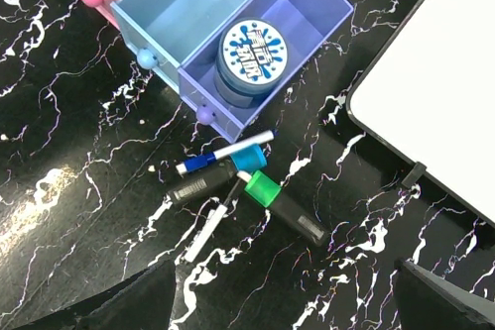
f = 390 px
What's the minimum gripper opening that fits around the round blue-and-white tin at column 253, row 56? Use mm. 63 mm
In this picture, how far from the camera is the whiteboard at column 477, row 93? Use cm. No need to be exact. 39 cm
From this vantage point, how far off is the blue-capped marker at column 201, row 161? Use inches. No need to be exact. 16 in
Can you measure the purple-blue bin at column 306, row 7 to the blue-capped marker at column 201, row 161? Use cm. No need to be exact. 20 cm
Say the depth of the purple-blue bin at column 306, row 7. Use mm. 420 mm
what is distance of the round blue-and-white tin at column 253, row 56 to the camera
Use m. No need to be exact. 0.35 m
